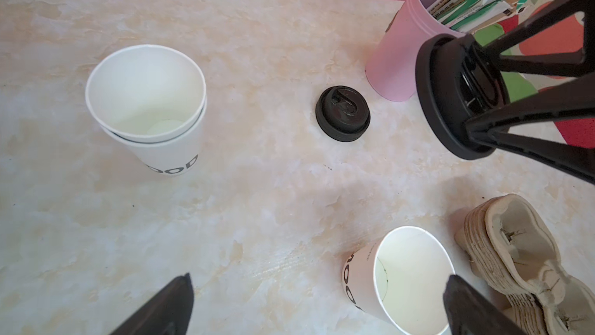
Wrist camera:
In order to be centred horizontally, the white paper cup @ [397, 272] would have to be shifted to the left.
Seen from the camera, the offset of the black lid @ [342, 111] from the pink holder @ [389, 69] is 8 centimetres left, 7 centimetres down and 4 centimetres back.
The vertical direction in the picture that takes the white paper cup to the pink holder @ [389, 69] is up.
